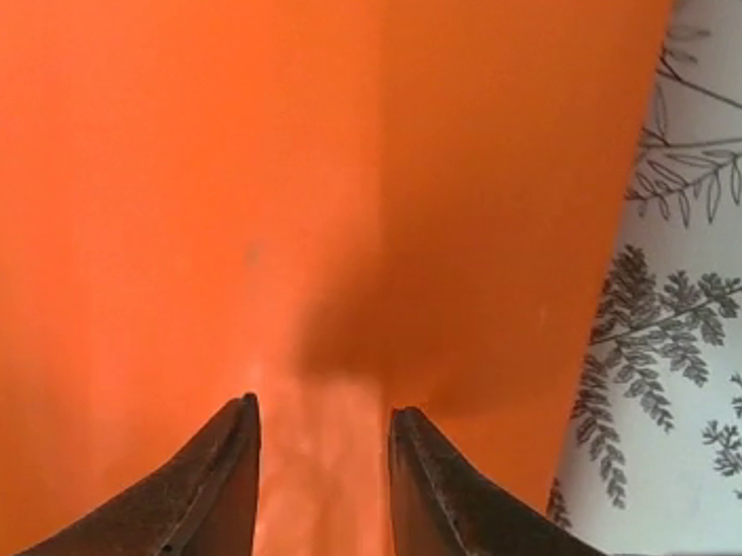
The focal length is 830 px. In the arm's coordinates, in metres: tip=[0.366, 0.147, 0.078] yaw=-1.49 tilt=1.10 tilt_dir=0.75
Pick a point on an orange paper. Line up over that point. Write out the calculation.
Orange paper: at (173, 116)
Spot straight below the gripper: (459, 396)
Offset right in the picture ≈ -0.061 m
Offset up in the picture ≈ 0.060 m
Picture right, in the arm's axes = (cos(yaw), sin(yaw)) = (cos(-1.49), sin(-1.49)) = (0.081, -0.997)
Picture up, in the arm's axes = (-sin(yaw), cos(yaw)) = (0.997, 0.081)
Move = offset right · picture right + offset up · picture up = -0.061 · (0.081, -0.997) + 0.060 · (0.997, 0.081) = (0.055, 0.066) m
New position = tip + move = (0.366, 0.147) + (0.055, 0.066) = (0.421, 0.213) m
Distance to move = √(0.055² + 0.066²) = 0.086 m
Lined up to begin with (within 0.02 m)? 0.086 ≥ 0.02, so no
